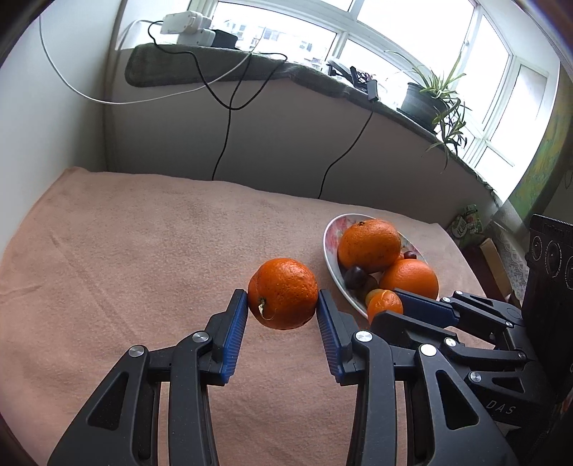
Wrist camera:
**which is nearer, the spot at <334, 113> or the spot at <338, 193>
A. the spot at <334, 113>
B. the spot at <338, 193>**
A. the spot at <334, 113>

**I need to know which of the spot at <410, 289> and the spot at <323, 404> is farther from the camera.
A. the spot at <323, 404>
B. the spot at <410, 289>**
B. the spot at <410, 289>

**What's nearer the camera in this picture, the spot at <279, 372> or the spot at <373, 65>?
A. the spot at <373, 65>
B. the spot at <279, 372>**
B. the spot at <279, 372>

**Tell me how far into the scene the spot at <177, 358> sits, measured from the camera.
A. 3.0 centimetres
B. 1.5 centimetres
C. 6.2 centimetres
D. 12.8 centimetres**
C. 6.2 centimetres

**Next, the distance between the spot at <279, 372> and the spot at <410, 289>.
A. 14.4 centimetres
B. 24.0 centimetres**
A. 14.4 centimetres

